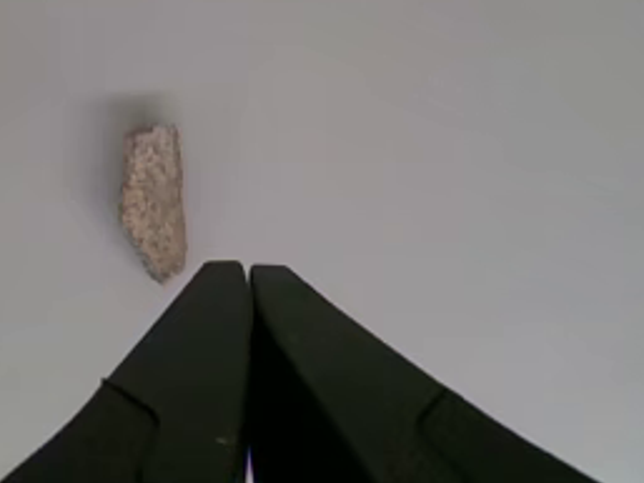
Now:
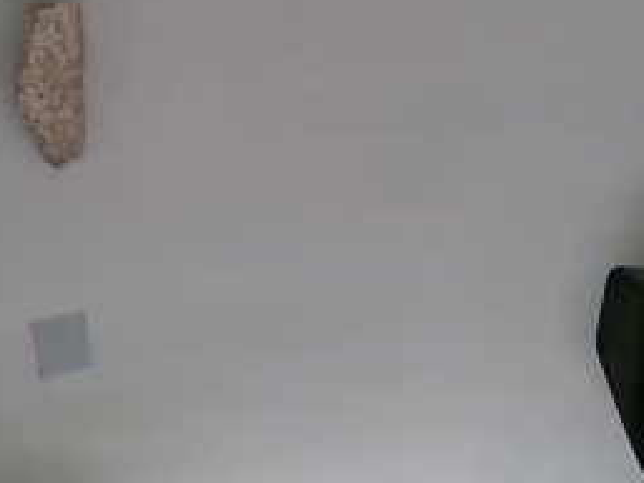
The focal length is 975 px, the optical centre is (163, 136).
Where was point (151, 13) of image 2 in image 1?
[246, 134]
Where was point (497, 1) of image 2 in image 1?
[584, 102]
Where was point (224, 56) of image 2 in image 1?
[318, 171]
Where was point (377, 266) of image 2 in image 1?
[482, 370]
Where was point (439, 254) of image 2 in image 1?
[545, 355]
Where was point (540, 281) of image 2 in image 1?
out of view
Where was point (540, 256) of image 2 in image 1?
out of view
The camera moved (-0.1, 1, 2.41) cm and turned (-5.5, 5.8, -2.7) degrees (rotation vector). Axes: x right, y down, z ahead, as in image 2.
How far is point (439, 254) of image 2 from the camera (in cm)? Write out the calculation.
In image 1: (545, 355)
Lens distortion: small
Corrected for the turn = (545, 355) rotated by (5.5, -5.8, 2.7) degrees = (422, 267)
Parallax in x = 422 - 439 = -17 px
Pixels from centre = 422 - 163 = 259 px
Depth = (focal length * move right - pixels from centre * move ahead) / parallax = (975 * (-0.1) - 259 * 2.41) / (-17) = (-97.5 - 624.19) / (-17) = -721.69 / (-17) = 42.5 cm
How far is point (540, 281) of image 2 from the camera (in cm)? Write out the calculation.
In image 1: out of view, so can't triangulate
Depth ~ 43.6 cm
